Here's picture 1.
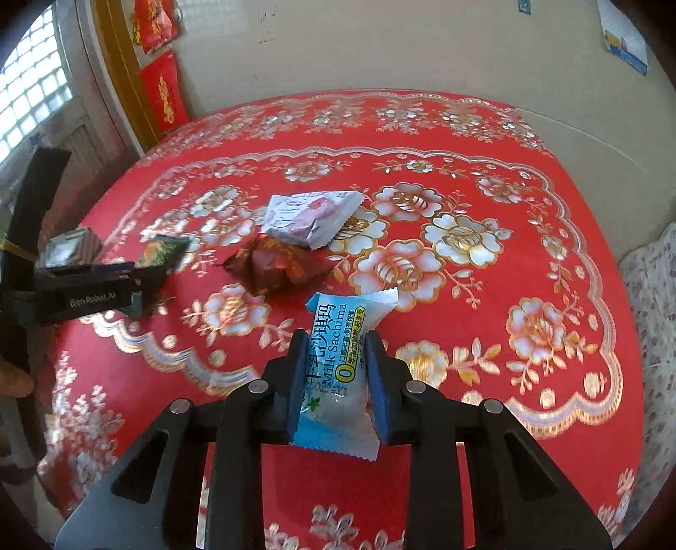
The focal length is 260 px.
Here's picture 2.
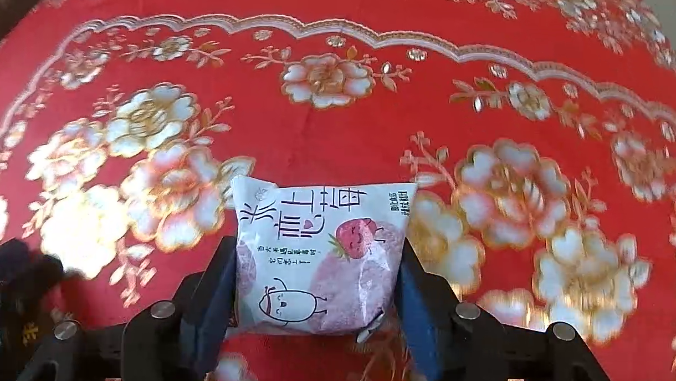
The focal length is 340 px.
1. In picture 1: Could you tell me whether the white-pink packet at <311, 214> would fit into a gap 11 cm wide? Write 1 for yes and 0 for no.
1
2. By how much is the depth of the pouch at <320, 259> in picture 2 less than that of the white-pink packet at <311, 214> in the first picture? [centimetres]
7.9
